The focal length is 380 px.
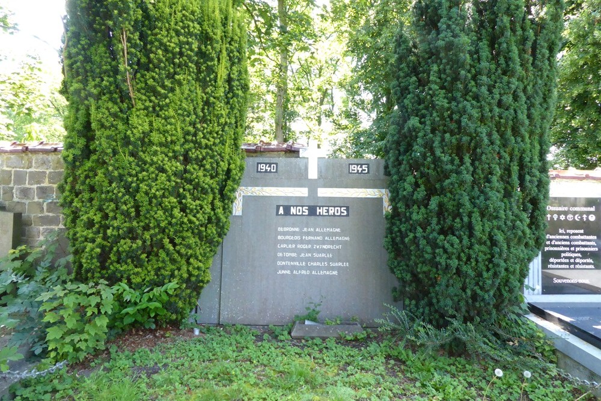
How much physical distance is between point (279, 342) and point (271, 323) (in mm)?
578

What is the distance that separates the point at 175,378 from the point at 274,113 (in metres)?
16.1

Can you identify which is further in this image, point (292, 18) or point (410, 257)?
point (292, 18)

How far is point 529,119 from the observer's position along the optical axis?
413cm

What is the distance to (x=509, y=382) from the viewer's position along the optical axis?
3.57 meters

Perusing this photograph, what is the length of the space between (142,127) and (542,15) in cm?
450

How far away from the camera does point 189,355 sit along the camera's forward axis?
3.90 metres

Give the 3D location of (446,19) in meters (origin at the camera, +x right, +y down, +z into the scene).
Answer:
(1.56, -1.92, 4.07)

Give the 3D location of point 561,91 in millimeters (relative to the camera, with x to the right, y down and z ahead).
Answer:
(7326, -3059, 10750)

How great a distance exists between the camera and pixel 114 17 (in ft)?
12.7

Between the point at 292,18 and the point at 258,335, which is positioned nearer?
the point at 258,335

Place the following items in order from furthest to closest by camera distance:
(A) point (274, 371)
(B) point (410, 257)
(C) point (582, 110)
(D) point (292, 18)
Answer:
(C) point (582, 110) → (D) point (292, 18) → (B) point (410, 257) → (A) point (274, 371)

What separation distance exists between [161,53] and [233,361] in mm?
3258

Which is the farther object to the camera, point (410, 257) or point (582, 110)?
point (582, 110)

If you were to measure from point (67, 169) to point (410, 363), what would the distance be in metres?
4.15

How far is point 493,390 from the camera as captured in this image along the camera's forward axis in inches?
136

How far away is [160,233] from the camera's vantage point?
410 cm

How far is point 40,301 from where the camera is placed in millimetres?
3859

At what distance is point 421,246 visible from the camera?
4.12 meters

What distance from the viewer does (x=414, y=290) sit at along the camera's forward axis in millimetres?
4441

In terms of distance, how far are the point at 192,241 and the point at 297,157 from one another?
201 cm

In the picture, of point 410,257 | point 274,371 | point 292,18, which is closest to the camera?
point 274,371

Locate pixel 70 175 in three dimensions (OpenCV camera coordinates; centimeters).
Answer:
(-248, -27, 412)
